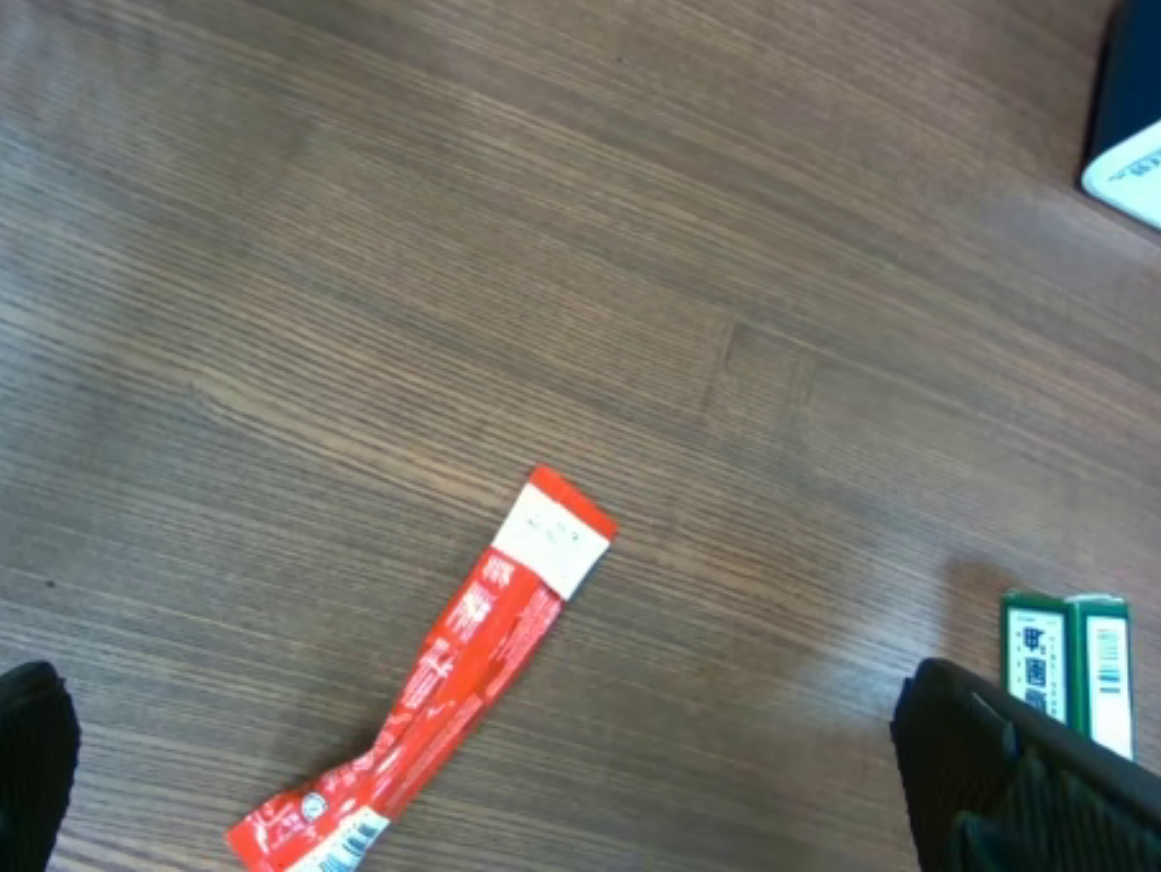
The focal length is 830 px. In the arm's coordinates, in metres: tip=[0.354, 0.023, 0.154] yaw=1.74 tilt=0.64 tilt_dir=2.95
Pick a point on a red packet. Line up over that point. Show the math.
Red packet: pixel (310, 832)
Going straight down, the gripper lands at: (344, 594)
Error right in the picture ~ -0.008 m
Error up in the picture ~ -0.067 m
Picture right, in the arm's axes = (cos(yaw), sin(yaw)) = (cos(1.74), sin(1.74)) = (-0.168, 0.986)
Picture up, in the arm's axes = (-sin(yaw), cos(yaw)) = (-0.986, -0.168)
Move = error right * picture right + error up * picture up = -0.008 * (-0.168, 0.986) + (-0.067) * (-0.986, -0.168) = (0.067, 0.003) m
Goal = tip + move = (0.354, 0.023) + (0.067, 0.003) = (0.421, 0.026) m
Length of the move = sqrt(0.067**2 + 0.003**2) = 0.067 m
Lined up already (within 0.02 m)? 0.067 >= 0.02, so no
